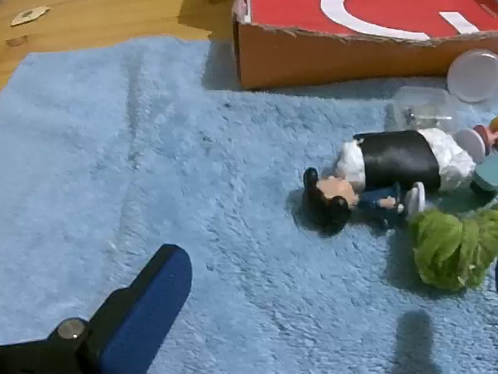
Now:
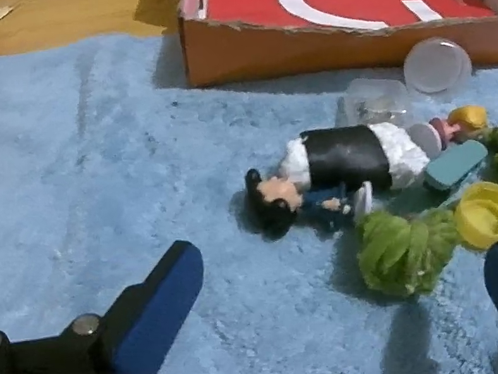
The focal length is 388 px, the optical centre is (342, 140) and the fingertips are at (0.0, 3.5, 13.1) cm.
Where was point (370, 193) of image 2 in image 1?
[422, 193]
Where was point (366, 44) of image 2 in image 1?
[412, 54]
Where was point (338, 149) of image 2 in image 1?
[391, 151]
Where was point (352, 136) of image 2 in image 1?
[404, 139]
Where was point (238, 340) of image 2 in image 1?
[297, 330]
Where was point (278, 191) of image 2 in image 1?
[336, 189]
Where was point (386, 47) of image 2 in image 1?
[430, 58]
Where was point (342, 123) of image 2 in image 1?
[391, 128]
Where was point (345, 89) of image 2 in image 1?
[392, 96]
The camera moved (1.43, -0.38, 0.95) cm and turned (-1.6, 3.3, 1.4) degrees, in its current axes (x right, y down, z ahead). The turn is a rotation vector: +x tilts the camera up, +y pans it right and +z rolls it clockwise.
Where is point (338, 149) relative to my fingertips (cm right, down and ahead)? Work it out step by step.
Match in image 1: (391, 151)
Lens distortion: small
Corrected for the turn = (391, 151) rotated by (1.6, -3.3, -1.4) degrees = (369, 139)
Shift in x = 369 − 338 = 31 px
Pixels from centre = 369 − 342 = 27 px
Depth = (focal length × move right − pixels from centre × move ahead) ÷ shift = (388 × 1.43 − 27 × 0.95) ÷ 31 = (554.84 − 25.65) ÷ 31 = 529.19 ÷ 31 = 17.1 cm
Right of the camera = (x − centre x) × depth ÷ focal length = (338 − 342) × 17.1 ÷ 388 = -0.2 cm
Down from the camera = (y − centre y) × depth ÷ focal length = (149 − 140) × 17.1 ÷ 388 = 0.4 cm
Offset = (right, down, depth) − fingertips = (-0.2, 0.4, 17.1) − (0.0, 3.5, 13.1) = (-0.2, -3.1, 4.0) cm
Is that point where the fingertips would close? no
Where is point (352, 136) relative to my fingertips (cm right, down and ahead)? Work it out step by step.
Match in image 1: (404, 139)
Lens distortion: small
Corrected for the turn = (404, 139) rotated by (1.6, -3.3, -1.4) degrees = (381, 127)
Shift in x = 381 − 352 = 29 px
Pixels from centre = 381 − 342 = 39 px
Depth = (focal length × move right − pixels from centre × move ahead) ÷ shift = (388 × 1.43 − 39 × 0.95) ÷ 29 = (554.84 − 37.05) ÷ 29 = 517.79 ÷ 29 = 17.9 cm
Right of the camera = (x − centre x) × depth ÷ focal length = (352 − 342) × 17.9 ÷ 388 = 0.5 cm
Down from the camera = (y − centre y) × depth ÷ focal length = (136 − 140) × 17.9 ÷ 388 = -0.2 cm
Offset = (right, down, depth) − fingertips = (0.5, -0.2, 17.9) − (0.0, 3.5, 13.1) = (0.5, -3.7, 4.8) cm
Is that point where the fingertips would close? no
